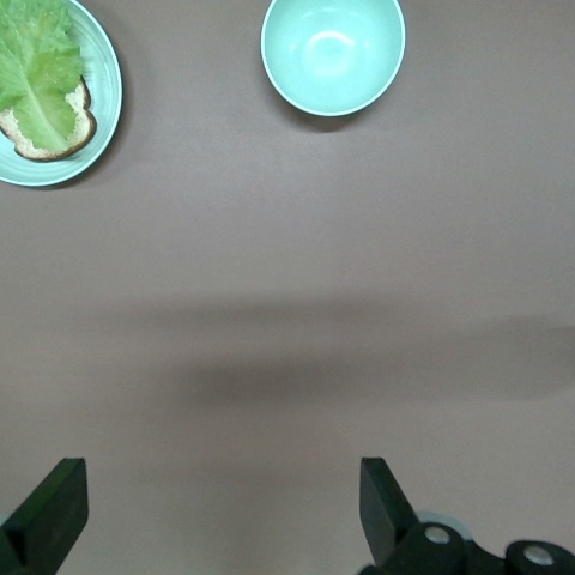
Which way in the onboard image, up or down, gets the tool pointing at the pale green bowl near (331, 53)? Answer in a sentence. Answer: Go up.
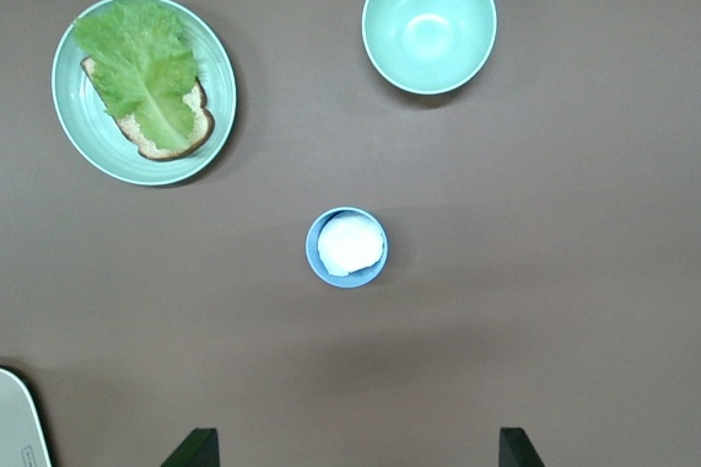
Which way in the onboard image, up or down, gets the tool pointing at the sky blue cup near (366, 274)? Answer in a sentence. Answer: Go up.
